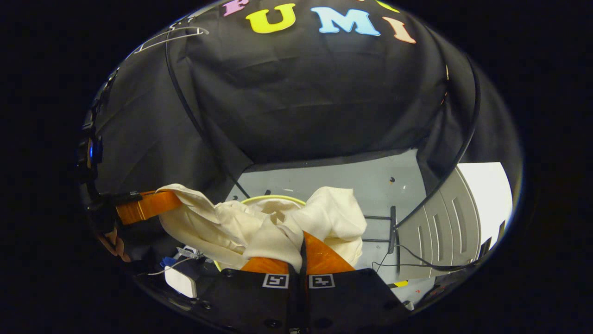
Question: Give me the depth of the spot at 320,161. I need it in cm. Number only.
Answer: 107.4

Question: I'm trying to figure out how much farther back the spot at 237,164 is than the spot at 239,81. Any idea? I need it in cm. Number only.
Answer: 40.0

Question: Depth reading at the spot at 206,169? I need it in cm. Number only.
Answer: 84.8

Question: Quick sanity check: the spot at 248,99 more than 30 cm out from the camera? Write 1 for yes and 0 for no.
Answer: 1

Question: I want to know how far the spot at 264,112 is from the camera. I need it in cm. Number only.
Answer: 82.4

